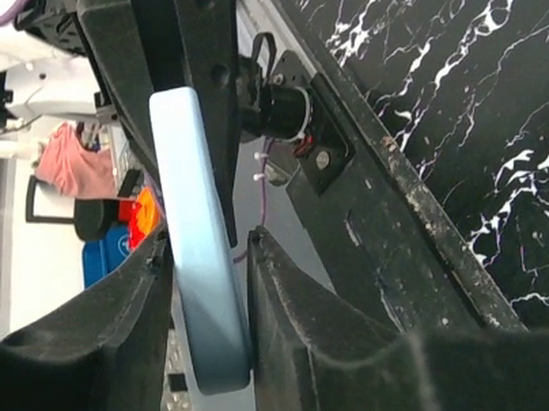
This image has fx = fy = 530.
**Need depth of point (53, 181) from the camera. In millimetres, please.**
Approximately 1474 mm

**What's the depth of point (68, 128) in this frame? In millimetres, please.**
Approximately 1458 mm

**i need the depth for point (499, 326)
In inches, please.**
Approximately 16.1 in

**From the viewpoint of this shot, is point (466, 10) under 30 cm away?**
No

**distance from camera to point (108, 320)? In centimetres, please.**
Approximately 8.1 cm

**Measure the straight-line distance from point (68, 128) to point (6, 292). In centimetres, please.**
Approximately 124.0 cm

